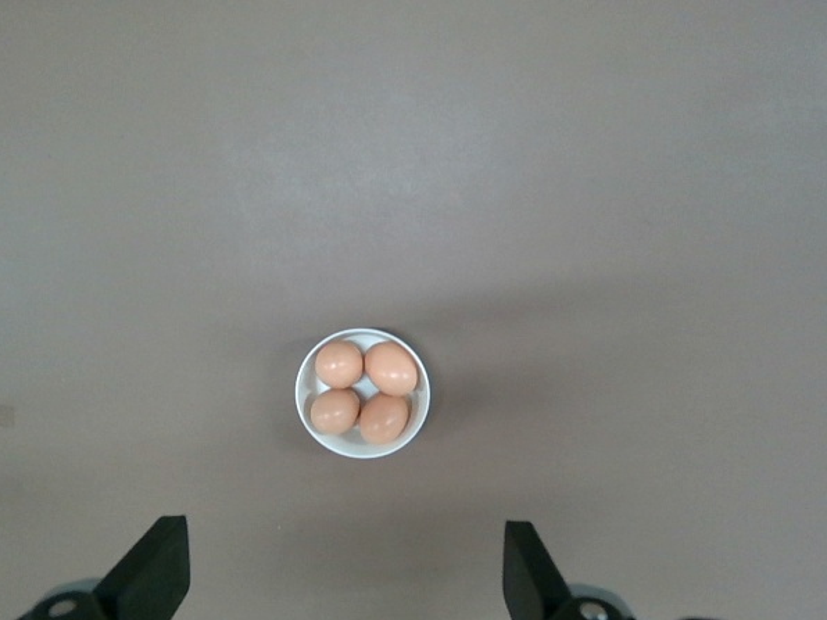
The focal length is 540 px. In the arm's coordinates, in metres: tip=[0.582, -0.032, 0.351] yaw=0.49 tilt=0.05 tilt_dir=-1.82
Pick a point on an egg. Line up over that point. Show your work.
Egg: at (390, 368)
Spot straight below the gripper: (382, 347)
Error right in the image ≈ 0.006 m
Error up in the image ≈ -0.017 m
Image right, in the arm's axes = (cos(yaw), sin(yaw)) = (cos(0.49), sin(0.49)) = (0.882, 0.471)
Image up, in the arm's axes = (-sin(yaw), cos(yaw)) = (-0.471, 0.882)
Move = error right × image right + error up × image up = 0.006 × (0.882, 0.471) + (-0.017) × (-0.471, 0.882) = (0.013, -0.012) m
New position = tip + move = (0.582, -0.032) + (0.013, -0.012) = (0.595, -0.044) m
Length of the move = √(0.013² + (-0.012)²) = 0.018 m
Lined up already (within 0.02 m)? 0.018 < 0.02, so yes
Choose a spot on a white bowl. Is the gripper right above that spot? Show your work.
White bowl: at (347, 444)
Spot straight below the gripper: (382, 347)
Error right in the image ≈ -0.034 m
Error up in the image ≈ -0.089 m
Image right, in the arm's axes = (cos(yaw), sin(yaw)) = (cos(0.49), sin(0.49)) = (0.882, 0.471)
Image up, in the arm's axes = (-sin(yaw), cos(yaw)) = (-0.471, 0.882)
Move = error right × image right + error up × image up = -0.034 × (0.882, 0.471) + (-0.089) × (-0.471, 0.882) = (0.012, -0.095) m
New position = tip + move = (0.582, -0.032) + (0.012, -0.095) = (0.594, -0.127) m
Length of the move = √(0.012² + (-0.095)²) = 0.096 m
Lined up (within 0.02 m)? 0.096 ≥ 0.02, so no
